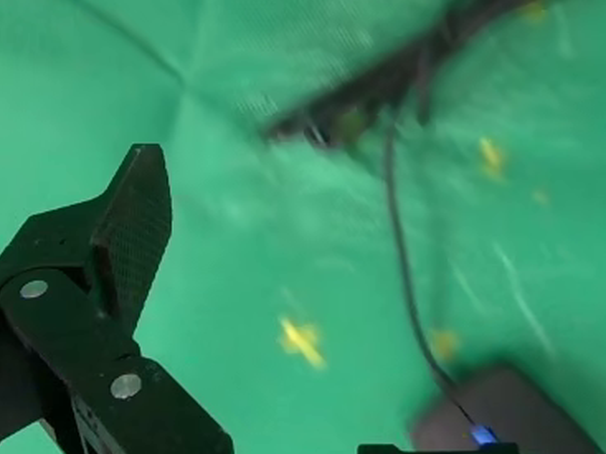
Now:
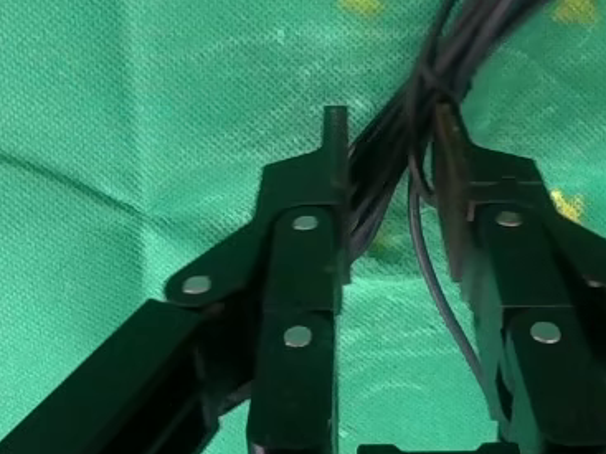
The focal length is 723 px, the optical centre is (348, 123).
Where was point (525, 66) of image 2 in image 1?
[487, 41]
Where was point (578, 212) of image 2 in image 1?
[499, 159]
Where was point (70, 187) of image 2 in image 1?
[138, 47]
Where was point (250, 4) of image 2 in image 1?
out of view
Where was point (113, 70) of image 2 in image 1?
out of view
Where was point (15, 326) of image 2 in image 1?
[64, 146]
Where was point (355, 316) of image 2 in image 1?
[321, 200]
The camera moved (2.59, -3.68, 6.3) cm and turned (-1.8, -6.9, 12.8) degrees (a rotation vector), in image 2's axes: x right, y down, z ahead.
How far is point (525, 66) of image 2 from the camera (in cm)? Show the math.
Match in image 1: (487, 41)
Lens distortion: small
Corrected for the turn = (487, 41) rotated by (1.8, 6.9, -12.8) degrees = (555, -24)
Shift in y = -24 - 66 = -90 px
Pixels from centre = -24 - 123 = -147 px
Depth = (focal length * move down - pixels from centre * move ahead) / shift = (723 * (-3.68) - (-147) * 6.3) / (-90) = (-2660.64 - (-926.1)) / (-90) = -1734.54 / (-90) = 19.3 cm
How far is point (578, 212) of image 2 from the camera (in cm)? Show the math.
Match in image 1: (499, 159)
Lens distortion: small
Corrected for the turn = (499, 159) rotated by (1.8, 6.9, -12.8) degrees = (594, 92)
Shift in y = 92 - 212 = -120 px
Pixels from centre = 92 - 123 = -31 px
Depth = (focal length * move down - pixels from centre * move ahead) / shift = (723 * (-3.68) - (-31) * 6.3) / (-120) = (-2660.64 - (-195.3)) / (-120) = -2465.34 / (-120) = 20.5 cm
